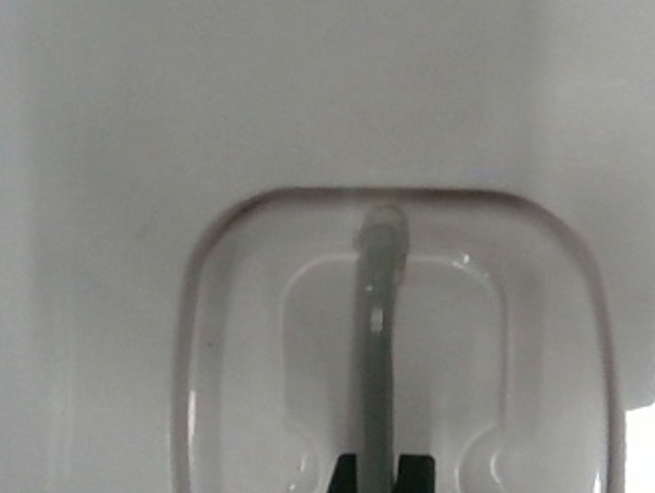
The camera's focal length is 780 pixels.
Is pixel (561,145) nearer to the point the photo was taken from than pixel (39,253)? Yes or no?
yes
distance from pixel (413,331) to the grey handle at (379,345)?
~1.1 cm
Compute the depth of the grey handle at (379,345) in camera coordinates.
~16.7 cm
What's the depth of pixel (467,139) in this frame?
~16.4 cm
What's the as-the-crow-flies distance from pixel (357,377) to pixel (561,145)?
~7.0 cm
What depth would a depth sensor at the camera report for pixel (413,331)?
~17.4 cm
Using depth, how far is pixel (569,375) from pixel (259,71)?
~9.6 cm
